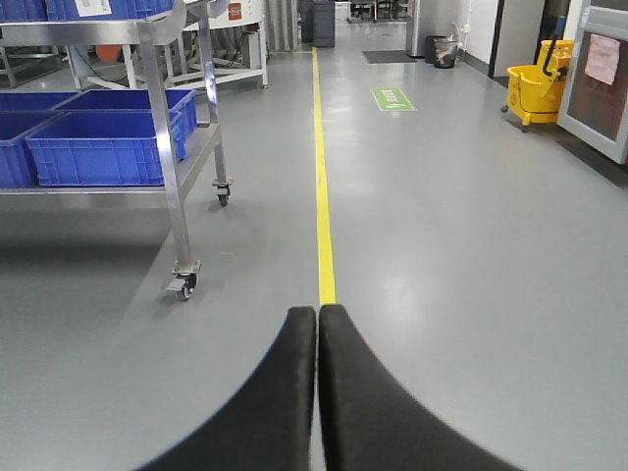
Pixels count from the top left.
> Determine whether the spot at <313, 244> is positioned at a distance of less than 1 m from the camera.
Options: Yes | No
No
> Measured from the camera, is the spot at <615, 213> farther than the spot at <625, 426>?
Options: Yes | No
Yes
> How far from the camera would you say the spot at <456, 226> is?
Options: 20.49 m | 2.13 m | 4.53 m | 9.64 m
2.13 m
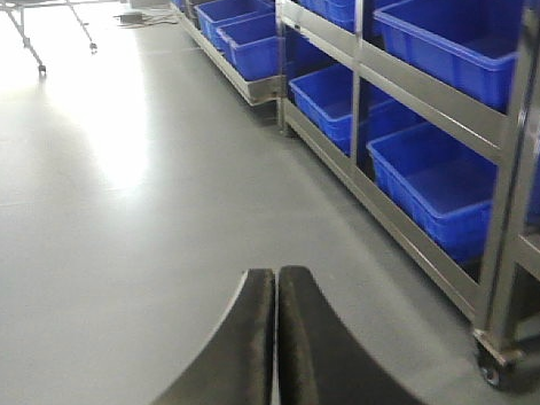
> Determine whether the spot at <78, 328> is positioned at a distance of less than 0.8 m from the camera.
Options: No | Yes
No
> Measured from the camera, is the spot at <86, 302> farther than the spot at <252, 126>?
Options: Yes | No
No
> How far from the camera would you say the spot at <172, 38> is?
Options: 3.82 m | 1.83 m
3.82 m
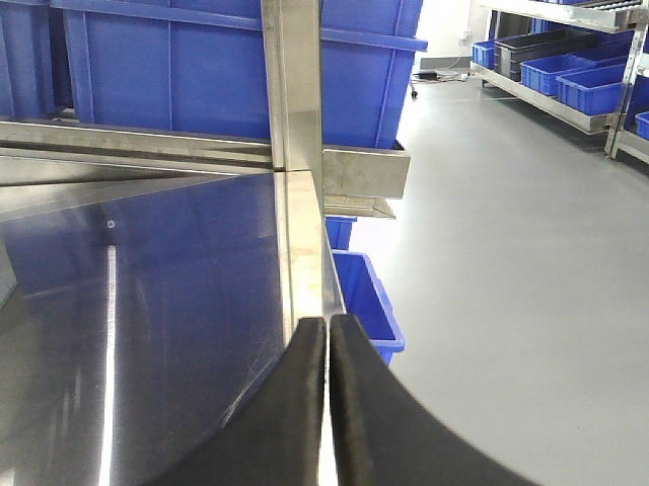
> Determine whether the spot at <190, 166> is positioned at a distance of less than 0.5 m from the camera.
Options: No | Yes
No
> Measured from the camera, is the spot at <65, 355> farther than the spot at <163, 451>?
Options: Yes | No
Yes
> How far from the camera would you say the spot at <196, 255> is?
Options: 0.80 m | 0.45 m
0.45 m
